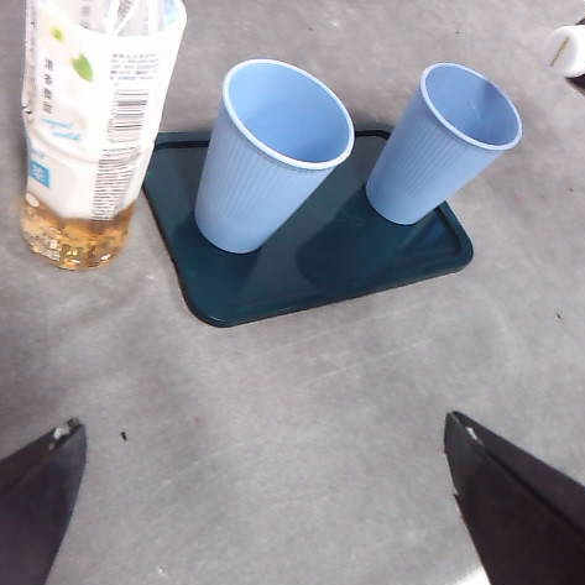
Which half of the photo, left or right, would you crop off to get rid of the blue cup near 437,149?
right

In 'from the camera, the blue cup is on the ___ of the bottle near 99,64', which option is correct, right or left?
right

